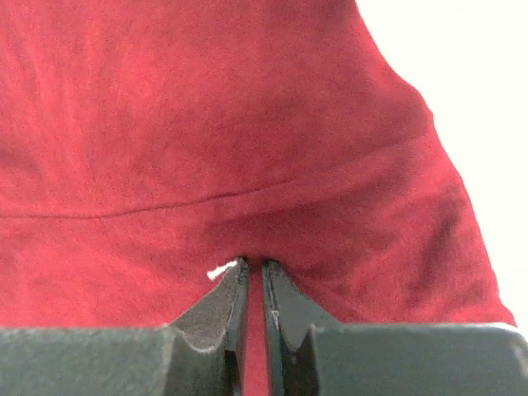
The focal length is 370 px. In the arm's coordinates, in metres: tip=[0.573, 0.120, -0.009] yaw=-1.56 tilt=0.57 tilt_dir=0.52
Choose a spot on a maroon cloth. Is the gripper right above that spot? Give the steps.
Maroon cloth: at (156, 127)
Where the gripper would land: (254, 264)
Offset right in the picture ≈ -0.035 m
Offset up in the picture ≈ 0.052 m
Picture right, in the arm's axes = (cos(yaw), sin(yaw)) = (cos(-1.56), sin(-1.56)) = (0.011, -1.000)
Picture up, in the arm's axes = (-sin(yaw), cos(yaw)) = (1.000, 0.011)
Move = offset right × picture right + offset up × picture up = -0.035 × (0.011, -1.000) + 0.052 × (1.000, 0.011) = (0.052, 0.036) m
Target = tip + move = (0.573, 0.120) + (0.052, 0.036) = (0.625, 0.156) m
Distance to move = √(0.052² + 0.036²) = 0.063 m
Lined up (within 0.02 m)? 0.063 ≥ 0.02, so no
